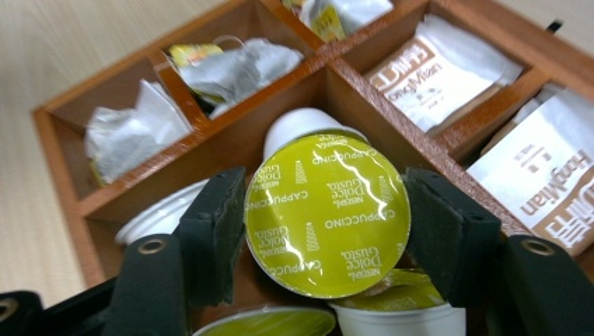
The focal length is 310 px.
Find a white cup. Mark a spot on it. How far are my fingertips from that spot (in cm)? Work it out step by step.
Where the fingertips would meet: pixel (320, 185), depth ≈ 11.2 cm
White cup: pixel (440, 319), depth ≈ 9.0 cm
Forward = object depth − fingertip depth = 9.0 − 11.2 = -2.2 cm
Right of the fingertips ≈ 3.4 cm
Down from the fingertips ≈ 3.9 cm
Distance = √(forward² + right² + down²) = √((-2.2)² + 3.4² + 3.9²) = 5.6 cm
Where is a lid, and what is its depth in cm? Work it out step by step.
Position in the image: (328, 210)
Opposite edges: (245, 216), (409, 216)
Apparent span = 409 − 245 = 164 px
True span ≈ 4.6 cm
Depth = focal length × true span / apparent span = 310 × 4.6 / 164 = 8.7 cm
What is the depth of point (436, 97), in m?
0.14
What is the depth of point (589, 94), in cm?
11.3
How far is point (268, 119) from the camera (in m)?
0.14
